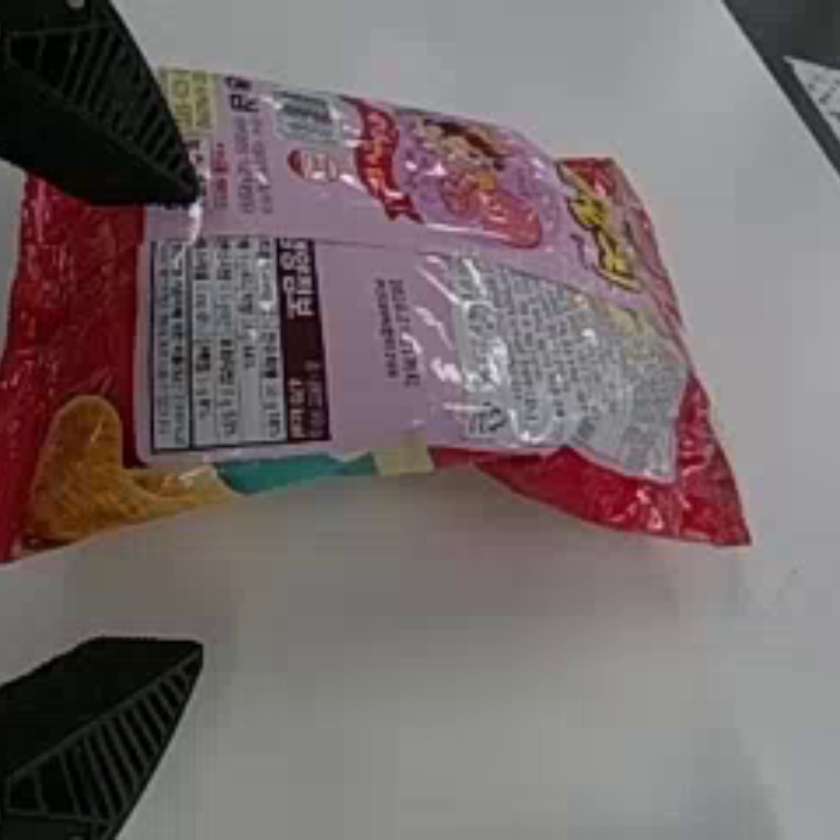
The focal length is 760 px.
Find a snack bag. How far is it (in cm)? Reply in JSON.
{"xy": [393, 313], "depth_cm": 19.5}
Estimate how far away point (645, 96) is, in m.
0.46
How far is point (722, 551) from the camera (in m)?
0.30
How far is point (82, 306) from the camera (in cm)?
18.3
